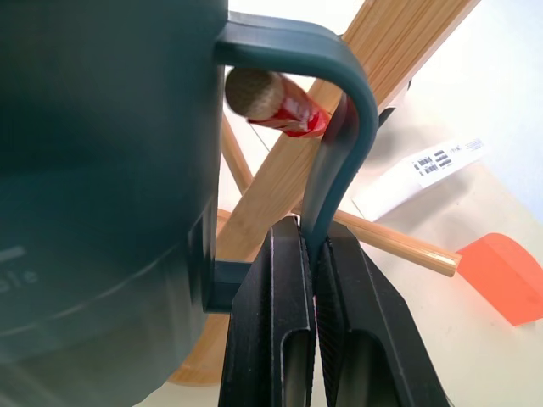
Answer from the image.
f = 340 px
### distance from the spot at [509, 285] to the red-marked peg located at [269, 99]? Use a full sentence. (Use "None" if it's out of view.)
The 3D distance between the spot at [509, 285] and the red-marked peg located at [269, 99] comes to 15.5 in.

